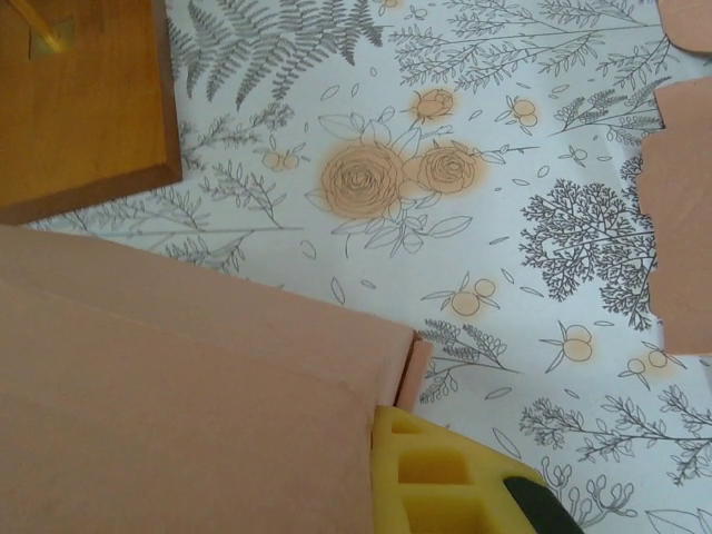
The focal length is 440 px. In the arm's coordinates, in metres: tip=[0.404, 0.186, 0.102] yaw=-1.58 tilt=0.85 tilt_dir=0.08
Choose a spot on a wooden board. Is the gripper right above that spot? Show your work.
Wooden board: at (90, 127)
Where the gripper would land: (386, 441)
Gap right in the image ≈ -0.141 m
Gap up in the image ≈ 0.150 m
Image right, in the arm's axes = (cos(yaw), sin(yaw)) = (cos(-1.58), sin(-1.58)) = (-0.009, -1.000)
Image up, in the arm's axes = (-sin(yaw), cos(yaw)) = (1.000, -0.009)
Move = gap right * image right + gap up * image up = -0.141 * (-0.009, -1.000) + 0.150 * (1.000, -0.009) = (0.151, 0.140) m
Goal = tip + move = (0.404, 0.186) + (0.151, 0.140) = (0.555, 0.326) m
Length of the move = sqrt(0.151^2 + 0.140^2) = 0.206 m
Lined up (within 0.02 m)? 0.206 >= 0.02, so no
